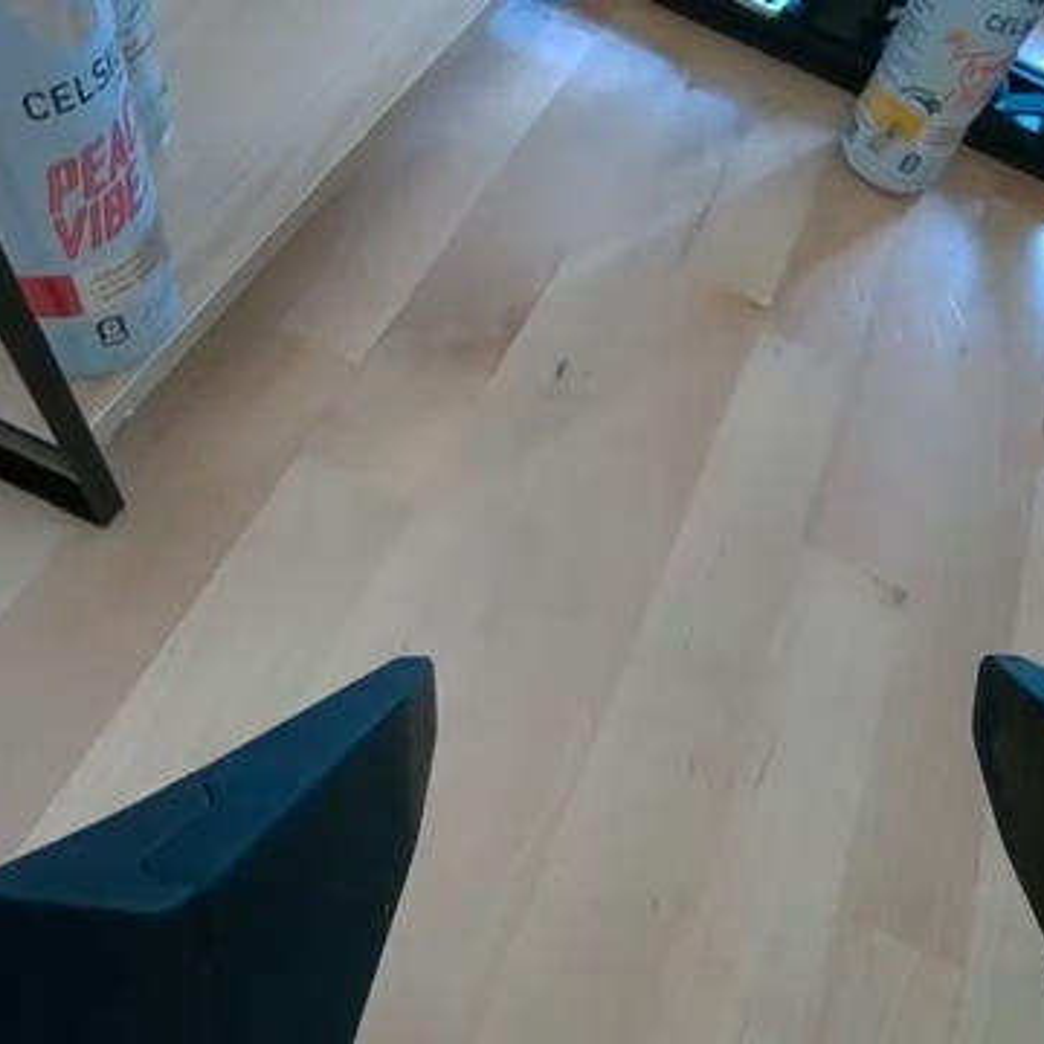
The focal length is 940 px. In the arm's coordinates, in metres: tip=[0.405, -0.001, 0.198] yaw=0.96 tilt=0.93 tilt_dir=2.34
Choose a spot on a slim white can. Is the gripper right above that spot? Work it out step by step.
Slim white can: pixel (15, 59)
Going straight down, the gripper lands at: (478, 950)
Error right in the image: about -0.129 m
Error up in the image: about 0.150 m
Image right, in the arm's axes = (cos(yaw), sin(yaw)) = (cos(0.96), sin(0.96)) = (0.574, 0.819)
Image up, in the arm's axes = (-sin(yaw), cos(yaw)) = (-0.819, 0.574)
Move = error right * image right + error up * image up = -0.129 * (0.574, 0.819) + 0.150 * (-0.819, 0.574) = (-0.197, -0.020) m
Target = tip + move = (0.405, -0.001) + (-0.197, -0.020) = (0.208, -0.021) m
Distance to move = sqrt((-0.197)^2 + (-0.020)^2) = 0.198 m
Lined up (within 0.02 m)? 0.198 >= 0.02, so no
